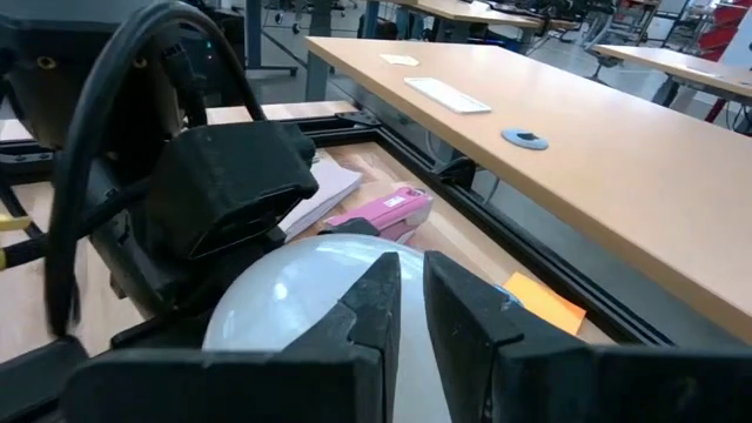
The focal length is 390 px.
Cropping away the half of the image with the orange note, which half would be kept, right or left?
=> left
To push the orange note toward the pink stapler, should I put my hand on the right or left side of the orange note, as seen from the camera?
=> right
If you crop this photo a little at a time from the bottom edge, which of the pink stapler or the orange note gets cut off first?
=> the orange note
